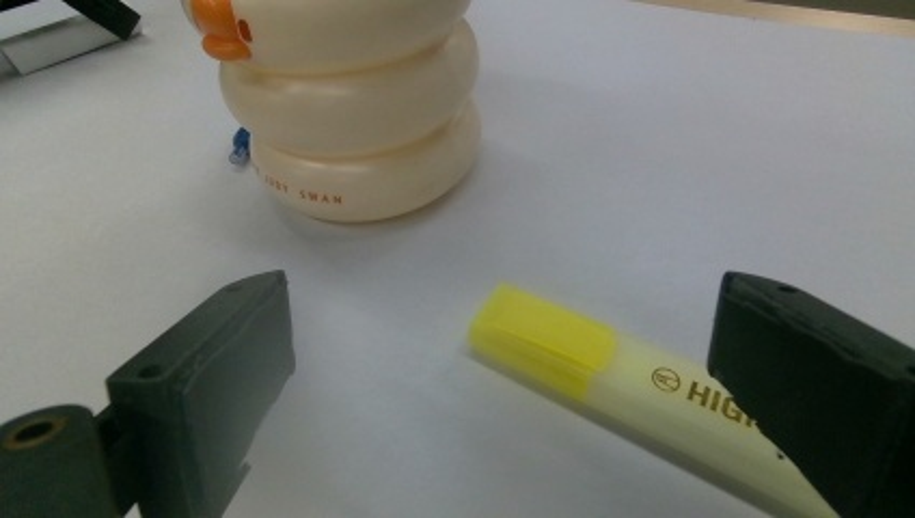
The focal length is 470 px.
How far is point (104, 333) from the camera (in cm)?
16.7
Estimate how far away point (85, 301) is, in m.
0.178
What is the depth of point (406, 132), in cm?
17.0
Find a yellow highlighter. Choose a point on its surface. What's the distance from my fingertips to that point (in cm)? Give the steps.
Where the fingertips would meet: at (493, 294), depth ≈ 11.2 cm
Yellow highlighter: at (603, 378), depth ≈ 12.9 cm
Forward = object depth - fingertip depth = 12.9 - 11.2 = 1.7 cm
Right of the fingertips ≈ 3.2 cm
Down from the fingertips ≈ 2.5 cm
Total distance = sqrt(forward^2 + right^2 + down^2) = sqrt(1.7^2 + 3.2^2 + 2.5^2) = 4.4 cm
